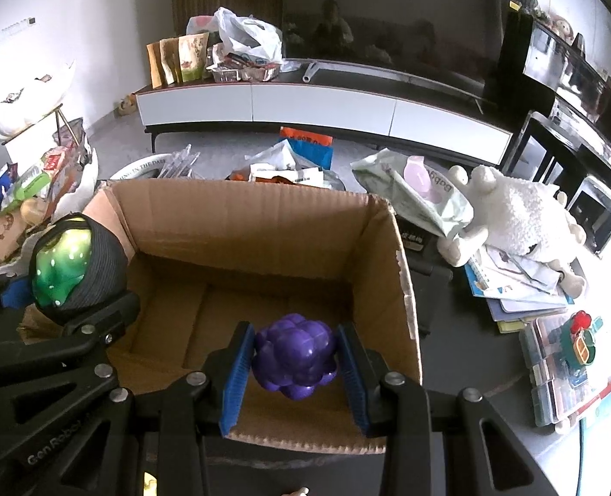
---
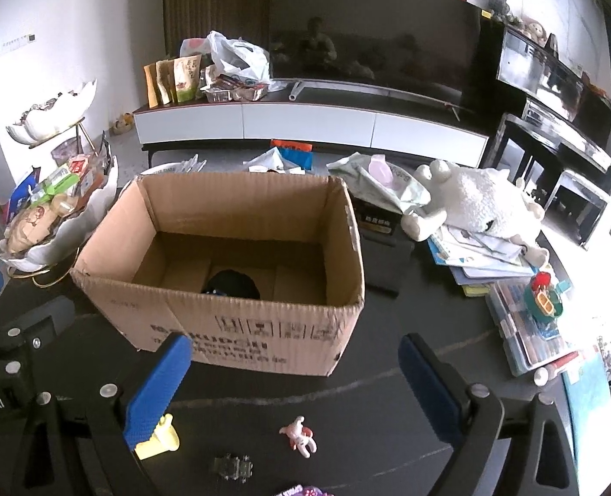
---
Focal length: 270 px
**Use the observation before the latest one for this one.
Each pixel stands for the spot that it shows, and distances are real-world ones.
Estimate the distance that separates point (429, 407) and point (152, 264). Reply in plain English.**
distance from point (429, 407) to point (152, 264) is roughly 26.1 centimeters

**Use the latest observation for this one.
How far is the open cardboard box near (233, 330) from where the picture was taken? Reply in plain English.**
The camera sees the open cardboard box near (233, 330) at a depth of 17.8 centimeters.

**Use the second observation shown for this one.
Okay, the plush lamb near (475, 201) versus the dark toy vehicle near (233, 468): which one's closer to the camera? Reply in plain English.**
Of the plush lamb near (475, 201) and the dark toy vehicle near (233, 468), the lower depth value goes to the dark toy vehicle.

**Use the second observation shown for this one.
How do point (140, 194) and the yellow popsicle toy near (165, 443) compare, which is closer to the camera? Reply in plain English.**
Between point (140, 194) and the yellow popsicle toy near (165, 443), the one that comes first in depth is the yellow popsicle toy near (165, 443).

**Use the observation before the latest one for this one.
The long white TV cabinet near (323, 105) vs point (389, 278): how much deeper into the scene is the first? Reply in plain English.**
Relative to the camera, the long white TV cabinet near (323, 105) is deeper than point (389, 278) by 91.8 centimeters.

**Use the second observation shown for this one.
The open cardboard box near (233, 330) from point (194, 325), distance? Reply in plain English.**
As the crow flies, the open cardboard box near (233, 330) to point (194, 325) is 3.1 centimeters.

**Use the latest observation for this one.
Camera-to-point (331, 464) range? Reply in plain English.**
Along the camera's viewing axis, point (331, 464) is 19.4 centimeters out.

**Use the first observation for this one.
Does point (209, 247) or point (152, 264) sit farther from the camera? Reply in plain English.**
Between point (209, 247) and point (152, 264), the greater distance from the camera belongs to point (152, 264).

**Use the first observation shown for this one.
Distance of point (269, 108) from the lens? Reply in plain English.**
From where the picture was taken, point (269, 108) is about 110.0 centimeters away.

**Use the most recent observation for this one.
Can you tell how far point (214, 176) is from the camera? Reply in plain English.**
The estimated depth of point (214, 176) from the camera is 25.3 centimeters.

